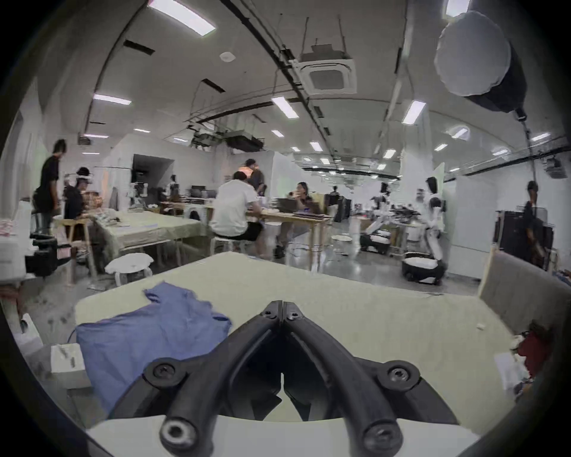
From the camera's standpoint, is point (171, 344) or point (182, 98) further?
point (182, 98)

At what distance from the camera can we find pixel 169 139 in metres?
5.127

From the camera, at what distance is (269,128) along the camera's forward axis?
731.5cm

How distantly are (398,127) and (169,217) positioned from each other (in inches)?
306.33

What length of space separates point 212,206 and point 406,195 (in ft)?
18.221

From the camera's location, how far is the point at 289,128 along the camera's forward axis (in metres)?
7.062

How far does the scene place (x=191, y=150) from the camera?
6.053 meters

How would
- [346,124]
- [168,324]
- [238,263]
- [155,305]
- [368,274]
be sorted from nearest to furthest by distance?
[168,324]
[155,305]
[238,263]
[368,274]
[346,124]

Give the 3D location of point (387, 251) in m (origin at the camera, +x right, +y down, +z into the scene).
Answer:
(2.157, 0.480, 3.168)

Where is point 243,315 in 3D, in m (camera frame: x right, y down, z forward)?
(-0.165, 0.341, 0.594)

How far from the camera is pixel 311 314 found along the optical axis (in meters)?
0.641

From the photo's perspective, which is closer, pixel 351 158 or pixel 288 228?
pixel 288 228

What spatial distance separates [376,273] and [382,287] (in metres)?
1.610

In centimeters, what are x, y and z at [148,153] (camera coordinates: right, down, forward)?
(-494.7, -270.2, 440.5)

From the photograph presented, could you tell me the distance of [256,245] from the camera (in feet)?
7.097

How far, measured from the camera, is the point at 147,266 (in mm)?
879

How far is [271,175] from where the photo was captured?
6869 mm

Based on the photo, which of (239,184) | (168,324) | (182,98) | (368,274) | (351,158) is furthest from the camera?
(351,158)

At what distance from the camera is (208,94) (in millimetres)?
4763

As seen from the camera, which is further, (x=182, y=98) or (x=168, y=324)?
(x=182, y=98)

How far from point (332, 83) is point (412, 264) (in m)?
3.339

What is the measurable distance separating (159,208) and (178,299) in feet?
16.234

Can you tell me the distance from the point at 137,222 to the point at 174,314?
1753 mm
